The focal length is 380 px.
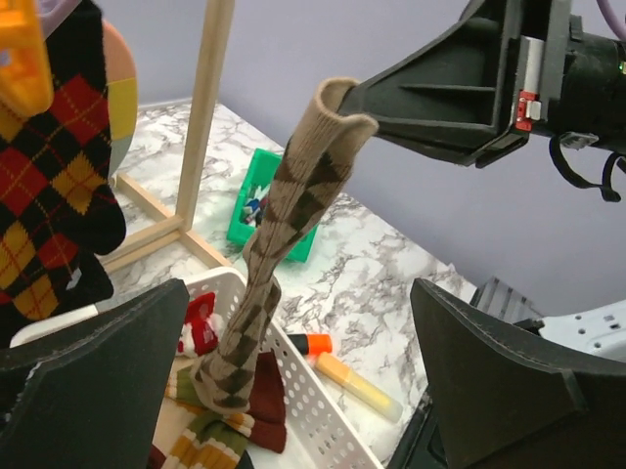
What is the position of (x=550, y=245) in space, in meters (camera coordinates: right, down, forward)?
(0.413, 0.011, 0.671)

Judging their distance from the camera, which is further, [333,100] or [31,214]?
[31,214]

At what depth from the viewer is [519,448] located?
0.07 m

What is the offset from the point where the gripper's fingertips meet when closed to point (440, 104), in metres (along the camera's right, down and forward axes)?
(0.074, -0.092, 0.056)

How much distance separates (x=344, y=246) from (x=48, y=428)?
0.60 m

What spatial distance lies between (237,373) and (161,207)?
1.123 ft

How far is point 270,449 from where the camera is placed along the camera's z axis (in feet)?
1.24

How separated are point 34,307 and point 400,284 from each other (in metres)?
0.50

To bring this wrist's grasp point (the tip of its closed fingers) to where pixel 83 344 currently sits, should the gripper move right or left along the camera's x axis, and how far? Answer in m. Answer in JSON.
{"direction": "left", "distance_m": 0.044}

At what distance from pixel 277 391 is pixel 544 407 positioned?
1.201 feet

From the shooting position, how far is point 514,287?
29.00 inches

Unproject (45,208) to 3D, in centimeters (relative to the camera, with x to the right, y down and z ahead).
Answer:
(-18.9, -2.1, 26.5)

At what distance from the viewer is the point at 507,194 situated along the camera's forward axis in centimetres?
67.4

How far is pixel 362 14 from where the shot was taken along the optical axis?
681mm

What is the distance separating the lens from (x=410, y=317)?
598mm

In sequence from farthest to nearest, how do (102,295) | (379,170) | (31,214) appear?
(379,170) → (102,295) → (31,214)

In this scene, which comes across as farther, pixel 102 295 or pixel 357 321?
pixel 357 321

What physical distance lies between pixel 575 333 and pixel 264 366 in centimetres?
32.8

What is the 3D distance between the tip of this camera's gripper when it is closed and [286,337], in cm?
25.4

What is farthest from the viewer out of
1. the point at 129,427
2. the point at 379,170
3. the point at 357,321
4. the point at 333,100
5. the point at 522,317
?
the point at 379,170

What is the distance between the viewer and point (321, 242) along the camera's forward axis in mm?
652

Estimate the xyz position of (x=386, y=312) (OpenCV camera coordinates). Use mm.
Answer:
(108, 112, 589)

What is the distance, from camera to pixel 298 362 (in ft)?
1.24

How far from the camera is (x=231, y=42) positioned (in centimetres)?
84.7

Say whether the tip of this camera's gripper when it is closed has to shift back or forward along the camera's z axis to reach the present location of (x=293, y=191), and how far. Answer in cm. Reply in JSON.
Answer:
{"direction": "forward", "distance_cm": 4.0}

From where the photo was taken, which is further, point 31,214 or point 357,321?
point 357,321

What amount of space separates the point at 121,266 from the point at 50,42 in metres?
0.34
